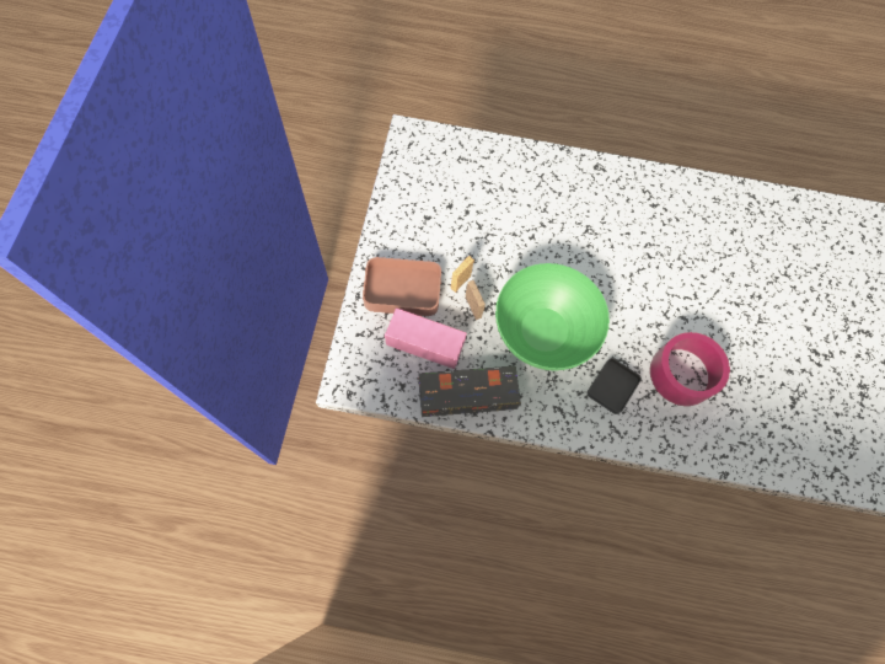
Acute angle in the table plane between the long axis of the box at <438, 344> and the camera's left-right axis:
20°
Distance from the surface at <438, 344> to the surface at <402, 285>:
12.5 cm
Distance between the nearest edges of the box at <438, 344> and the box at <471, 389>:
1.2 cm
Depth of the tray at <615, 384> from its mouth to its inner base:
1.0 cm
